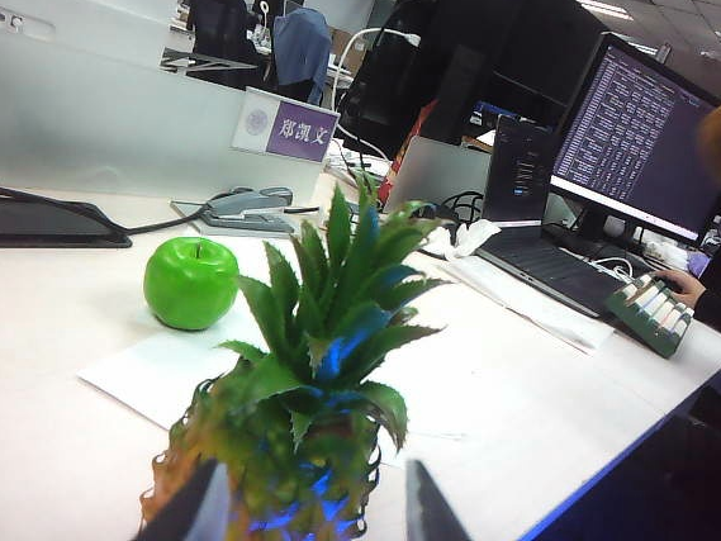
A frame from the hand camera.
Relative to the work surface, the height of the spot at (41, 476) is 0.0 centimetres.
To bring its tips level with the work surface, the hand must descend 20.8 centimetres.
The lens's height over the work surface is 27.3 centimetres.
